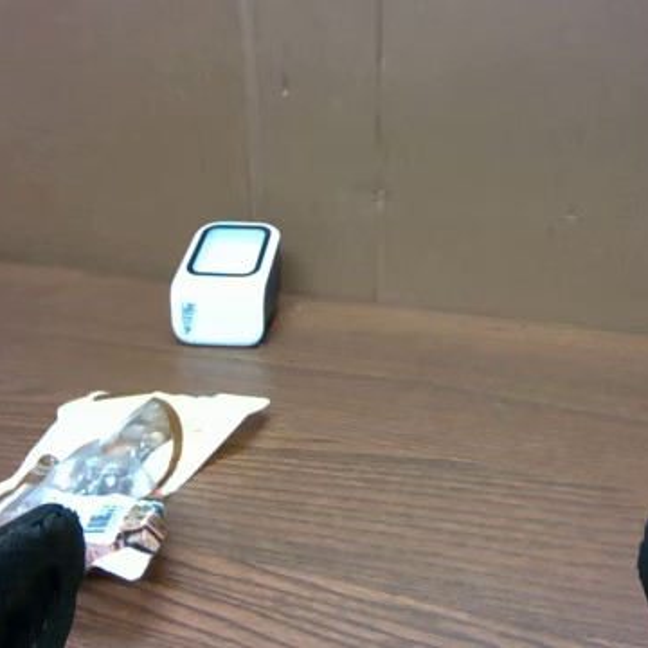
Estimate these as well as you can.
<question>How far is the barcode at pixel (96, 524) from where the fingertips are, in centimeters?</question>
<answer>Looks like 25.8 centimeters.</answer>
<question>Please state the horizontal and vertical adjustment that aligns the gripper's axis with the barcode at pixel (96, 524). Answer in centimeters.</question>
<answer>Go 14.0 centimeters left and 14.9 centimeters down.</answer>
